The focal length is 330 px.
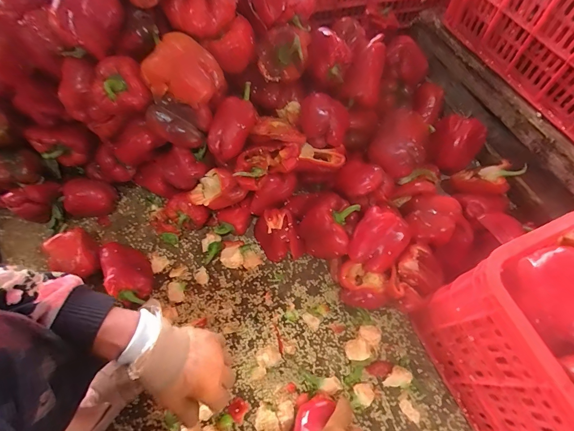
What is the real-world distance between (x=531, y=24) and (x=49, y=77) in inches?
35.22

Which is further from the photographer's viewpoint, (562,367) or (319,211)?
(319,211)

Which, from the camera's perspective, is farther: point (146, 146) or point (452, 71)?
point (452, 71)

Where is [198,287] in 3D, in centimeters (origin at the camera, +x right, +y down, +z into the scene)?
(-17.7, 14.4, 66.0)

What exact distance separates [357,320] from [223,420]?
28.9 cm

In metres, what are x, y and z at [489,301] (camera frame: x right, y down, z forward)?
(0.234, 0.099, 0.381)

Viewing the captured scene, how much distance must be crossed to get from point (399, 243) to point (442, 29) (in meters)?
0.546

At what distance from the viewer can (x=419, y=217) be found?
0.592 metres

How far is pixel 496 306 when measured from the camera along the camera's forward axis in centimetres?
37.2

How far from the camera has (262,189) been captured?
25.30 inches

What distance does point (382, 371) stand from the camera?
0.580 m

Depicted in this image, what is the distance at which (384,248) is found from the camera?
1.898 ft

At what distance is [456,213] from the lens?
59.8 cm

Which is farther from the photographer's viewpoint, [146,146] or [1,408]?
[146,146]

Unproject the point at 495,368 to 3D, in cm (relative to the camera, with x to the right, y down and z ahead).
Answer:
(27.1, 19.8, 42.8)

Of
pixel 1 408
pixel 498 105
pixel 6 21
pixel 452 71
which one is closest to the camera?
pixel 1 408

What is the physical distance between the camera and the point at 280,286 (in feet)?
2.153

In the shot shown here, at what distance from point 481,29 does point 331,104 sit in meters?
0.373

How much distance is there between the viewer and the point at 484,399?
49.0 cm

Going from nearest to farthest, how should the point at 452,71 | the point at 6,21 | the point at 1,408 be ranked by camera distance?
the point at 1,408 < the point at 6,21 < the point at 452,71

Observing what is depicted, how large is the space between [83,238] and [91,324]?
0.352 m

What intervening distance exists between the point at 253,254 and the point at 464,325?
0.394 m

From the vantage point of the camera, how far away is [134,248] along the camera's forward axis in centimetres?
69.1
